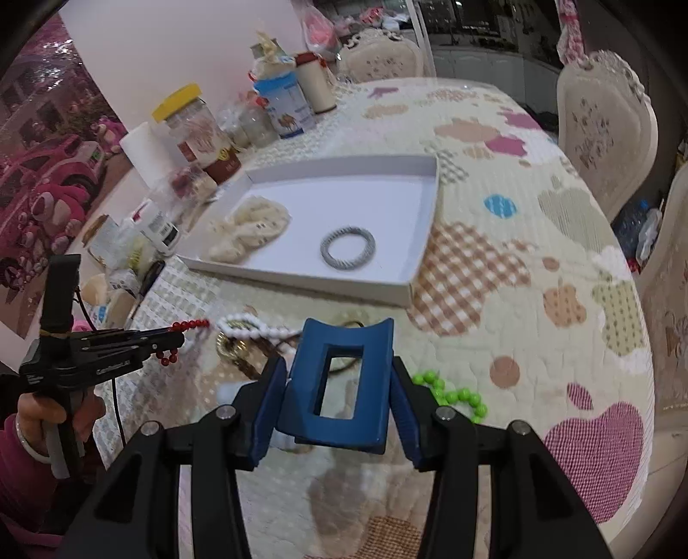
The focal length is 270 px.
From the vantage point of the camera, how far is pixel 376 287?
0.210 metres

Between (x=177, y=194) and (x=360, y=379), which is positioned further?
(x=177, y=194)

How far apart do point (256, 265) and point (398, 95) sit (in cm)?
64.8

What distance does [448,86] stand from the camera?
0.549 m

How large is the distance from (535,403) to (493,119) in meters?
0.528

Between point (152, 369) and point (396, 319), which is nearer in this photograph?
point (396, 319)

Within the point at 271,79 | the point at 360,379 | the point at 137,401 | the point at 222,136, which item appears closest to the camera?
the point at 360,379

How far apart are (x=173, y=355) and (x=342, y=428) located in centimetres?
22.6

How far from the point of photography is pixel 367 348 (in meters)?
0.117

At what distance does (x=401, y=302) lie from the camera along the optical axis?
0.712 feet

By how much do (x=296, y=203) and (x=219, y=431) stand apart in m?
0.345

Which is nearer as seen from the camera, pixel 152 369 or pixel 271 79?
pixel 152 369

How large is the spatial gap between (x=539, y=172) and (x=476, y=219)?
0.555 feet

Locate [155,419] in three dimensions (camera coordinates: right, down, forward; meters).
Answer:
(-0.207, 0.147, 0.233)

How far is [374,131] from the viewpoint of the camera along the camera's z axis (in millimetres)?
446

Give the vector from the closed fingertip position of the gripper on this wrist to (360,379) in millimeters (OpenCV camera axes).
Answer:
(11, 0, -20)

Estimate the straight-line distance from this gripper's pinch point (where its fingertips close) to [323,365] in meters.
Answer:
0.013

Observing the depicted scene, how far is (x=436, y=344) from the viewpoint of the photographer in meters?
0.195

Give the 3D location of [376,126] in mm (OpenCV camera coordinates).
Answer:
(91, -346, 459)

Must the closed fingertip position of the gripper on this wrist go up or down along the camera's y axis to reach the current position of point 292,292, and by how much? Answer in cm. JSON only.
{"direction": "up", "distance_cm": 3.8}

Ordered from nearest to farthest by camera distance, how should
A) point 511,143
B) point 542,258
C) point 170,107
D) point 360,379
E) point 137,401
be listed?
point 360,379 < point 542,258 < point 137,401 < point 511,143 < point 170,107

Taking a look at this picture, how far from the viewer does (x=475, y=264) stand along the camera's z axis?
0.727 ft

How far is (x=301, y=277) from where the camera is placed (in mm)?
240

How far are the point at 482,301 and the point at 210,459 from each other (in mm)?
221

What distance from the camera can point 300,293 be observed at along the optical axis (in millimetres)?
268

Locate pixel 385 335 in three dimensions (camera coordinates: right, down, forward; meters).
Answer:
(0.024, 0.019, 0.117)

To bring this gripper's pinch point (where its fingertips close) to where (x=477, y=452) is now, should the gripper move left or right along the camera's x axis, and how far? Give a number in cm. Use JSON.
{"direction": "right", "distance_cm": 3.8}
